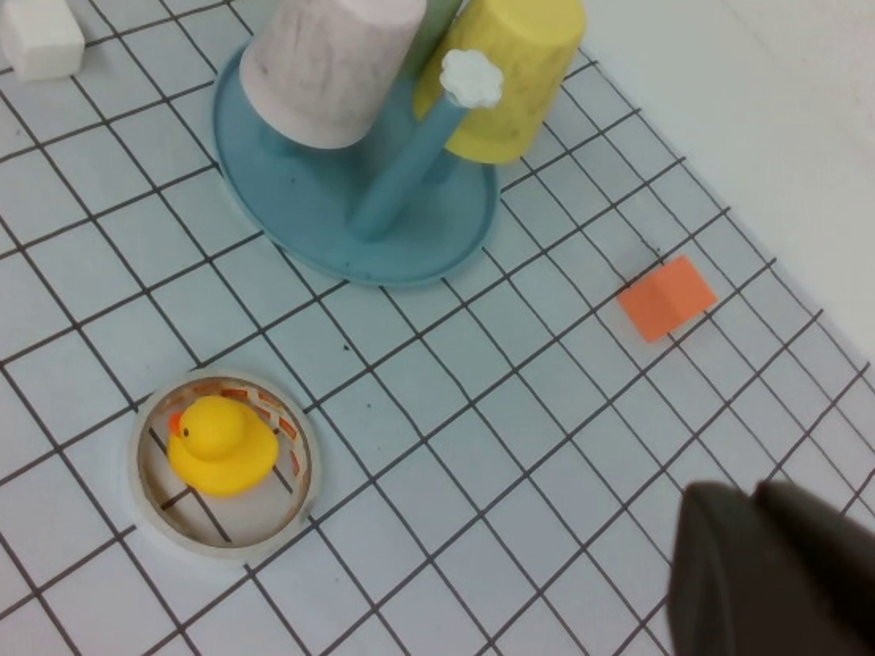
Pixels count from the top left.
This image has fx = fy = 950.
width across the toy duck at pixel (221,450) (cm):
4
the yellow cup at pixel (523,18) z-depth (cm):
48
